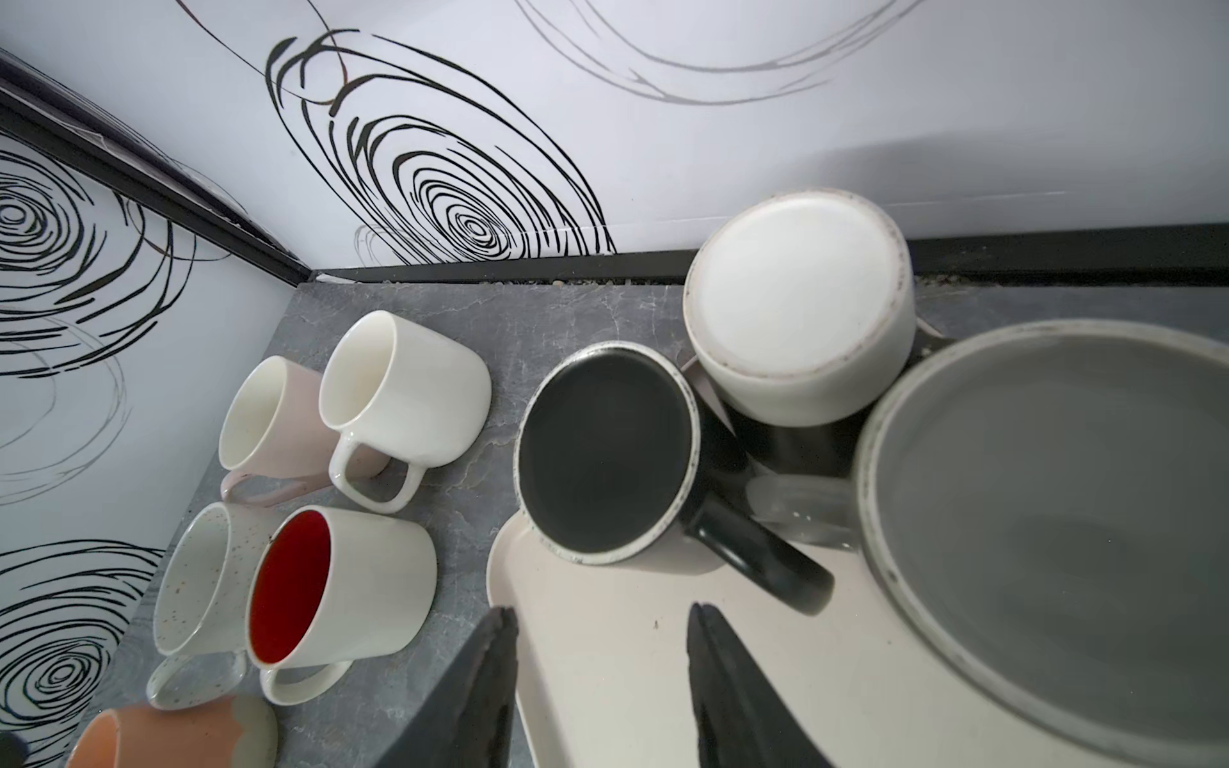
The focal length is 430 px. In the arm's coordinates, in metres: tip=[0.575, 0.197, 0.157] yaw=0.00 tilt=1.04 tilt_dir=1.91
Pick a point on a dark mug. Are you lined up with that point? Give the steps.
Dark mug: at (602, 452)
Spot straight below the gripper: (738, 622)
Offset right in the picture ≈ -0.020 m
Offset up in the picture ≈ 0.053 m
Picture right, in the arm's axes = (cos(yaw), sin(yaw)) = (cos(0.00), sin(0.00)) = (1.000, 0.000)
Picture up, in the arm's axes = (-sin(yaw), cos(yaw)) = (0.000, 1.000)
Move = offset right × picture right + offset up × picture up = -0.020 × (1.000, 0.000) + 0.053 × (0.000, 1.000) = (-0.020, 0.053) m
Goal = tip + move = (0.575, 0.197) + (-0.020, 0.053) = (0.555, 0.250) m
Distance to move = √((-0.020)² + 0.053²) = 0.057 m
Lined up (within 0.02 m)? 0.057 ≥ 0.02, so no
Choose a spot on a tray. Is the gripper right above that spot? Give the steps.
Tray: at (599, 679)
Spot straight below the gripper: (738, 622)
Offset right in the picture ≈ -0.076 m
Offset up in the picture ≈ -0.025 m
Picture right, in the arm's axes = (cos(yaw), sin(yaw)) = (cos(0.00), sin(0.00)) = (1.000, 0.000)
Picture up, in the arm's axes = (-sin(yaw), cos(yaw)) = (0.000, 1.000)
Move = offset right × picture right + offset up × picture up = -0.076 × (1.000, 0.000) + (-0.025) × (0.000, 1.000) = (-0.076, -0.025) m
Goal = tip + move = (0.575, 0.197) + (-0.076, -0.025) = (0.499, 0.172) m
Distance to move = √((-0.076)² + (-0.025)²) = 0.080 m
Lined up (within 0.02 m)? 0.080 ≥ 0.02, so no
